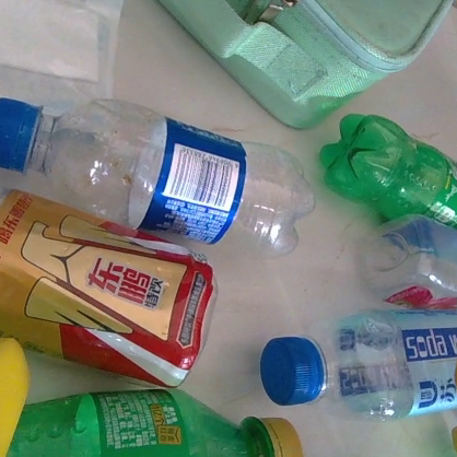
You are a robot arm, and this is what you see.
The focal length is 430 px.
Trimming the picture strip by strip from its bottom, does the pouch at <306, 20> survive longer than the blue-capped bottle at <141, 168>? Yes
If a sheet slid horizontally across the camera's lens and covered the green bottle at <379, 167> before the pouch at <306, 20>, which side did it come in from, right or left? Right
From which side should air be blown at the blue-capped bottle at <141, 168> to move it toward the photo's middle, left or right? Left
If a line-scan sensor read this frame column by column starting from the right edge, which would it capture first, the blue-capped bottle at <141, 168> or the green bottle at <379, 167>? The green bottle
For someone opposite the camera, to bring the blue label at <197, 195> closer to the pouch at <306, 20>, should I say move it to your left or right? Left
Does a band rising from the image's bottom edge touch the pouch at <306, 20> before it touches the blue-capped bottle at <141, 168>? No
